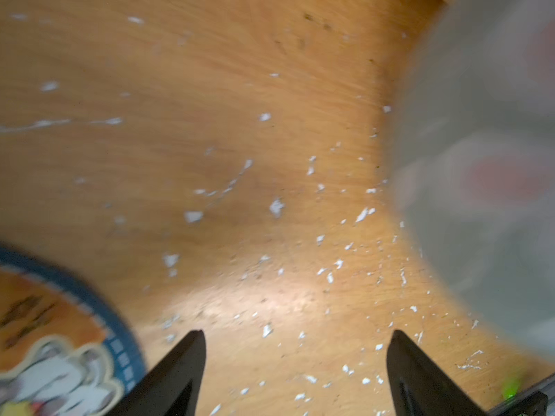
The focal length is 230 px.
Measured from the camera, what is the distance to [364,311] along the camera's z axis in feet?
0.631

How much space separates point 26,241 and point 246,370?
5.31 inches

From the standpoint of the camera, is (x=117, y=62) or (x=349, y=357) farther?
(x=349, y=357)

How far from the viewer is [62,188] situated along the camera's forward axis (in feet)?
0.363

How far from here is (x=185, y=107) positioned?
5.00 inches

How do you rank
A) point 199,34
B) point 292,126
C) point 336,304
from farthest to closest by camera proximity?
point 336,304 > point 292,126 > point 199,34

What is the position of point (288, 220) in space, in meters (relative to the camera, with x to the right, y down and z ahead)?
(0.008, 0.008, 0.157)

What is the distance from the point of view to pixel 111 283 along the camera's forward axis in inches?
4.77

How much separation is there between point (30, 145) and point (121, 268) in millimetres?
64

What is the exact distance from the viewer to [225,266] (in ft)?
0.470

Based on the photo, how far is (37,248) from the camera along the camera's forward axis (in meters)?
0.109

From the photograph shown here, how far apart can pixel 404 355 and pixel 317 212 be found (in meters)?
0.099

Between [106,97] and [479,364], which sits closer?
[106,97]

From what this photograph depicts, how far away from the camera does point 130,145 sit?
11.9 centimetres

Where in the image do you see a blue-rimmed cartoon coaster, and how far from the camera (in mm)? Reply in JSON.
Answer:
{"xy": [22, 324], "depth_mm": 109}

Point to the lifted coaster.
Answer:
(509, 180)

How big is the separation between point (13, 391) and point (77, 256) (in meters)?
0.061

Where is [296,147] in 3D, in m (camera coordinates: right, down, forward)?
(0.013, -0.037, 0.155)

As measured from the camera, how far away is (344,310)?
0.184 m
